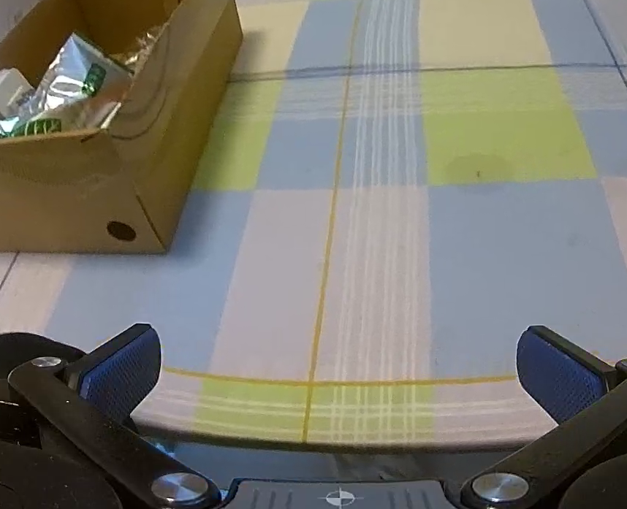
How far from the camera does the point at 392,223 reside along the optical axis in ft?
1.382

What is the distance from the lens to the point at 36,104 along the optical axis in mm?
453

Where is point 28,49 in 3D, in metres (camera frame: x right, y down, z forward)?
(-0.318, -0.217, 0.513)

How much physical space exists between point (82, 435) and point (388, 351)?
0.980ft

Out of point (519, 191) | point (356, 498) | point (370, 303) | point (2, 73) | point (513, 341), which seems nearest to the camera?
point (356, 498)

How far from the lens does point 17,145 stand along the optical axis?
348 mm

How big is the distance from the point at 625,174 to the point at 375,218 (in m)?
0.223

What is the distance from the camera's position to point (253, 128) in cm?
52.1

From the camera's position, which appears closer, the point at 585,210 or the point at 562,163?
the point at 585,210

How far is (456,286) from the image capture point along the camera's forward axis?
37.6cm

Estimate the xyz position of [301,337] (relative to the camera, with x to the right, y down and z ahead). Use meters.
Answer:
(-0.008, 0.057, 0.371)

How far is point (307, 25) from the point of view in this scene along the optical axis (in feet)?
2.071

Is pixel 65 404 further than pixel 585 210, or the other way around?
pixel 585 210

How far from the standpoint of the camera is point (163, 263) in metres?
0.428

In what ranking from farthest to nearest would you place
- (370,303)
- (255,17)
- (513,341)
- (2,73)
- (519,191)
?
(255,17) > (2,73) > (519,191) > (370,303) > (513,341)

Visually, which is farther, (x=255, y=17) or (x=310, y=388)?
(x=255, y=17)

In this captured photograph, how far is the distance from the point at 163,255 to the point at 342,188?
0.157 m

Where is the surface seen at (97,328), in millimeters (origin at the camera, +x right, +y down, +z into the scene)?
(-165, 60, 396)

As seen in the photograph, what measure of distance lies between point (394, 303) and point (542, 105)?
0.263 meters

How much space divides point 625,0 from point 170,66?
0.583m

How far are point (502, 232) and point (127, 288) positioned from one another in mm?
294

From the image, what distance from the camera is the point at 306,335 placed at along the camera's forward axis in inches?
14.63

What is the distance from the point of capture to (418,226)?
41.6 centimetres
